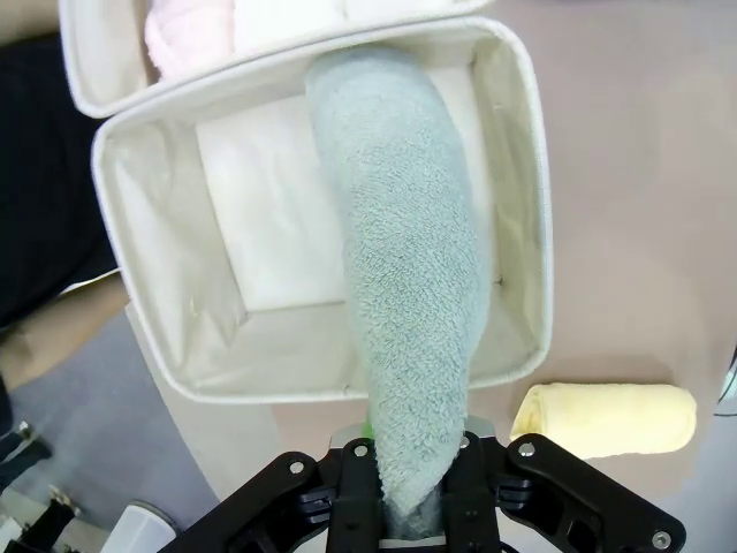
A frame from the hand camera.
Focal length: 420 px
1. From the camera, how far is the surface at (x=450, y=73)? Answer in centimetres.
About 30.8 cm
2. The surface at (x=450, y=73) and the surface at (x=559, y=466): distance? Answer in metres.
About 0.307 m
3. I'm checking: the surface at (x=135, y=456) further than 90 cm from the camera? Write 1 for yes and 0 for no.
1
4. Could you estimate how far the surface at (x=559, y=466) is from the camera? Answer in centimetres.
About 9.2 cm
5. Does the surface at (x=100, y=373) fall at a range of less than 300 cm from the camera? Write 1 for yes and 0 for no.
1
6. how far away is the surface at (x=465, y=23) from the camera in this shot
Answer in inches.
About 7.1 in
